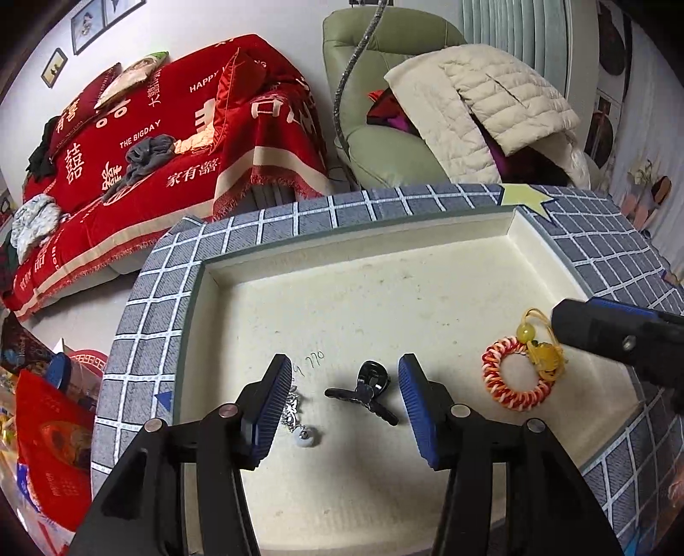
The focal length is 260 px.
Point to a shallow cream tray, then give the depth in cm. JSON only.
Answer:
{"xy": [342, 278], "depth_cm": 20.9}

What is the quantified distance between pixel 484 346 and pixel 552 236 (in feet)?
0.606

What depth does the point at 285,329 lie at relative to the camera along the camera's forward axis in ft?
0.602

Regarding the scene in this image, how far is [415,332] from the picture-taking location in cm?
17.2

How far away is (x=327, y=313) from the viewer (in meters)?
0.189

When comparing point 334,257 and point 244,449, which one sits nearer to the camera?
point 244,449

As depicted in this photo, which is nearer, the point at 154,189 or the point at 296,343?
the point at 296,343

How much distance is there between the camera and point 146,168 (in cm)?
77.8

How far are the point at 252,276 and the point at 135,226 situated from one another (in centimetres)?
89.1

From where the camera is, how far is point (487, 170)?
43.5 centimetres

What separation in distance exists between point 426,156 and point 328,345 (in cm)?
48.4

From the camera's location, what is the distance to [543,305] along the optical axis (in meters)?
0.174

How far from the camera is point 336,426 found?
0.137 m

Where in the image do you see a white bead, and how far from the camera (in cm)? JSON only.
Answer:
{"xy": [305, 440], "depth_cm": 13.2}

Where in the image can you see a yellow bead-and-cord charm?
(541, 349)

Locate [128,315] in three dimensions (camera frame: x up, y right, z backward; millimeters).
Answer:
(-24, -222, -202)

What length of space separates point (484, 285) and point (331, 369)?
0.446ft

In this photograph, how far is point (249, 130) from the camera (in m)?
0.591

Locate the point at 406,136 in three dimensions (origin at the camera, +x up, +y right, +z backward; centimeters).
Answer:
(38.2, 15.0, -55.3)

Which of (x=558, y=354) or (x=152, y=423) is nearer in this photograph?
(x=152, y=423)
